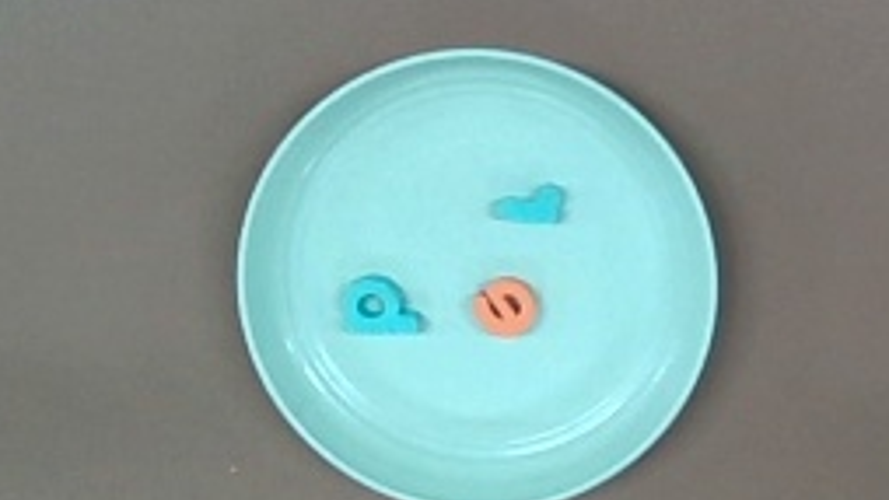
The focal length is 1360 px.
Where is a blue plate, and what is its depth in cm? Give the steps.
Position in the image: (449, 176)
Opposite edges: (239, 281), (715, 281)
Span in the image = 715 - 239 = 476 px
Actual span: about 19.8 cm
Distance from the camera = focal length * actual span / span in the image = 1360 * 19.8 / 476 = 56.6 cm
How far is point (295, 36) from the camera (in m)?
0.57
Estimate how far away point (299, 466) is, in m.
0.60
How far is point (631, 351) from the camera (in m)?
0.58
